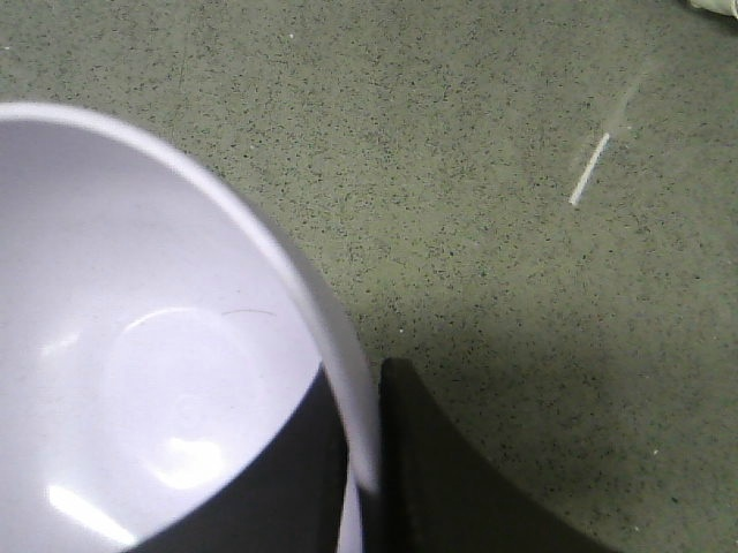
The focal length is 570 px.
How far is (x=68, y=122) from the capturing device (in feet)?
0.375

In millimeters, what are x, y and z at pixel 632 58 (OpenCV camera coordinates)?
(218, -167, 481)

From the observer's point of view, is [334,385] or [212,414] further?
[212,414]

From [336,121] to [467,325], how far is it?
0.192 meters

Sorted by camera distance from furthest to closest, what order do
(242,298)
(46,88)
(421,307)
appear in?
(46,88) → (421,307) → (242,298)

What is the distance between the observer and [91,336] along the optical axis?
6.34 inches

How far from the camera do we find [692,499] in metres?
0.342

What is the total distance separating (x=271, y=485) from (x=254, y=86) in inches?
17.39

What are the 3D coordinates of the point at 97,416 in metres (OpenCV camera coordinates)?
(-0.076, 0.044, 0.161)

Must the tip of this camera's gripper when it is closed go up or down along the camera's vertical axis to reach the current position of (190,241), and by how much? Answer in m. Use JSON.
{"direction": "up", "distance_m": 0.034}

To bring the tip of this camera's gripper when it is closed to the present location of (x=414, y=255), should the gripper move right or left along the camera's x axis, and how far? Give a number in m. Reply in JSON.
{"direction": "right", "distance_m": 0.032}

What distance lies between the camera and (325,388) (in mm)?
101

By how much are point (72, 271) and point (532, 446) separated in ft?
0.960

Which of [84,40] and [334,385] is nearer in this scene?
[334,385]

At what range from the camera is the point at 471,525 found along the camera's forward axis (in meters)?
0.064

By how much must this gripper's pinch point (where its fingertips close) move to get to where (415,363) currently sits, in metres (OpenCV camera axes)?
(0.030, 0.039, 0.256)

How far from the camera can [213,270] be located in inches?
5.77

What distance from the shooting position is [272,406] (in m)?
0.149

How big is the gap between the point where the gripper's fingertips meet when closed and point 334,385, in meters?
0.028

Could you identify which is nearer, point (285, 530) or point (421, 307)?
point (285, 530)

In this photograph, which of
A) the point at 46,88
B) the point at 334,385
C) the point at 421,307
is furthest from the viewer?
the point at 46,88

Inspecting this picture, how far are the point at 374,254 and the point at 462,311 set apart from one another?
0.074 meters

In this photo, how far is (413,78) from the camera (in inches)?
18.60

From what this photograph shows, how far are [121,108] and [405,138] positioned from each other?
9.07 inches

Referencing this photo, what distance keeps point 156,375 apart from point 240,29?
1.359ft

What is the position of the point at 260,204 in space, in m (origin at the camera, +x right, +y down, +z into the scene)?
(-0.081, -0.040, 0.424)

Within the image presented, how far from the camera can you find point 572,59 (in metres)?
0.482
